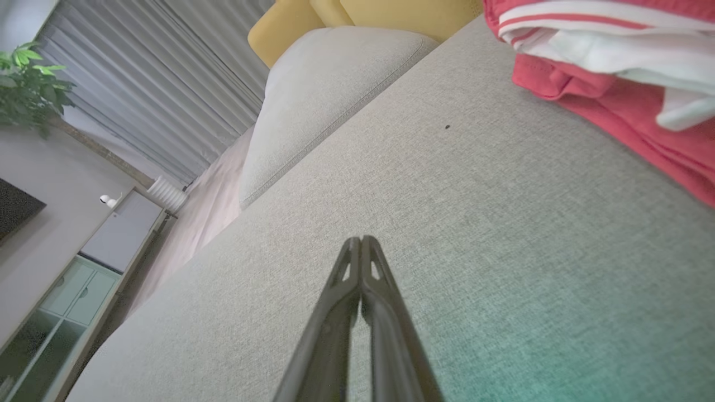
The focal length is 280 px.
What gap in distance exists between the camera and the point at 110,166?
9.382ft

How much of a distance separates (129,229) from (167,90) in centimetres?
172.0

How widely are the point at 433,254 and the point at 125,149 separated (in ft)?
13.597

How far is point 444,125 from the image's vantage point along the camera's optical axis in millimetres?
212

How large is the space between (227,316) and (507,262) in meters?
0.220

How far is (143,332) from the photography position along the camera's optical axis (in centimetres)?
35.7

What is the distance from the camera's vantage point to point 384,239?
0.585 feet

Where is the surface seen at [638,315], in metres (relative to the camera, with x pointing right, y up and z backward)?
(0.098, -0.032, -0.092)

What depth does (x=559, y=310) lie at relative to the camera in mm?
106

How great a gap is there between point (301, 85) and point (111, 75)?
3.439 m

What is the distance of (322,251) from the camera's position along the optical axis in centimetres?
20.8

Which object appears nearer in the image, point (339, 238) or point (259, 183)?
point (339, 238)

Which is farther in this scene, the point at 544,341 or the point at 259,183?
the point at 259,183

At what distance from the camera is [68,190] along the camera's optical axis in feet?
7.724

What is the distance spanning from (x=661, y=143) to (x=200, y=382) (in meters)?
0.307

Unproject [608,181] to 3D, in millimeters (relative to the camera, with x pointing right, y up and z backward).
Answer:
(113, 19, -121)

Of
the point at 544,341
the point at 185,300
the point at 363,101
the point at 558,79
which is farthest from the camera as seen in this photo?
the point at 363,101

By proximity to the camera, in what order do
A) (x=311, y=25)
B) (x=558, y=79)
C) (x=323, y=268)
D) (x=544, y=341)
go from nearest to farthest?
1. (x=544, y=341)
2. (x=558, y=79)
3. (x=323, y=268)
4. (x=311, y=25)

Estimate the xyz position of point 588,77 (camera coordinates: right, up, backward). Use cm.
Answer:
(10.6, 6.7, -12.2)

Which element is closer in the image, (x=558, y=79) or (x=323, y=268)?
(x=558, y=79)

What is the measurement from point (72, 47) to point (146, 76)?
27.29 inches

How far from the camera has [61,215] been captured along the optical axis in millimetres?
2176

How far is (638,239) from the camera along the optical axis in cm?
10.3
